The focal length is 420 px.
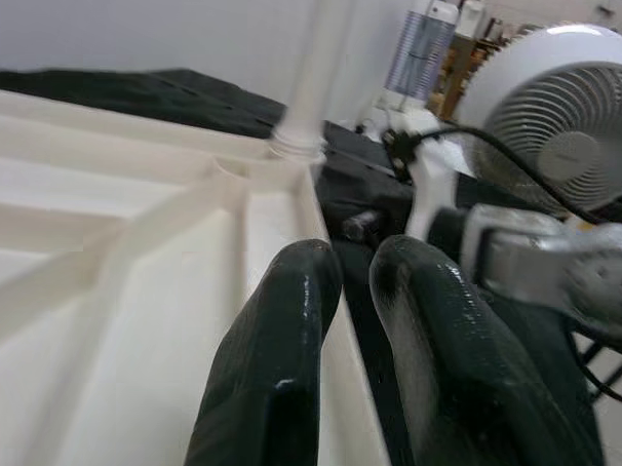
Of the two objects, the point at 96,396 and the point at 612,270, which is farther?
the point at 612,270

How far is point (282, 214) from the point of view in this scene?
0.336 meters

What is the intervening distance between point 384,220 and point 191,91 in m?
0.380

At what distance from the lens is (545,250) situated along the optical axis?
25.1 cm

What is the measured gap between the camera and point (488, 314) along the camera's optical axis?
2.57 inches

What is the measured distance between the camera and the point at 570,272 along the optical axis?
246 millimetres

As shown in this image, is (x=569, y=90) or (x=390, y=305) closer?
(x=390, y=305)

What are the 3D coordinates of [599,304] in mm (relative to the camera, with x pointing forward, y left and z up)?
(236, -167, -41)

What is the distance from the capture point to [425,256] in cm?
8.0

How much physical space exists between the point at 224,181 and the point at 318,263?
255 mm

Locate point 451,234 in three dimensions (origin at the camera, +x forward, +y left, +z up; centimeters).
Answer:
(29.3, -9.9, -0.1)

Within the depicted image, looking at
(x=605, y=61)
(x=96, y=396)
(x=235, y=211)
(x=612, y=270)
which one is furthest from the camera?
(x=605, y=61)

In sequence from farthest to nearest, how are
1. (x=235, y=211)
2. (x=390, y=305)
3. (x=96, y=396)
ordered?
(x=235, y=211) > (x=96, y=396) > (x=390, y=305)

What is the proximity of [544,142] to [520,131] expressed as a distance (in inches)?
1.31

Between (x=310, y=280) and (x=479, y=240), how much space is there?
22.6cm

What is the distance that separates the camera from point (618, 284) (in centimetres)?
22.9

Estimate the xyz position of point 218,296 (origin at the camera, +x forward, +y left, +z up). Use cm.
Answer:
(24.6, 5.5, -3.7)

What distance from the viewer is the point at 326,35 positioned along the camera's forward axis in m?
0.364

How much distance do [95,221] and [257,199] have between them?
12.3cm

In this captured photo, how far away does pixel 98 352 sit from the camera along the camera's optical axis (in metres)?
0.195

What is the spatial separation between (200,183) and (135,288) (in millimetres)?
113

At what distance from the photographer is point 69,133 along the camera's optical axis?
31.3cm

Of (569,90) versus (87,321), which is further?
(569,90)
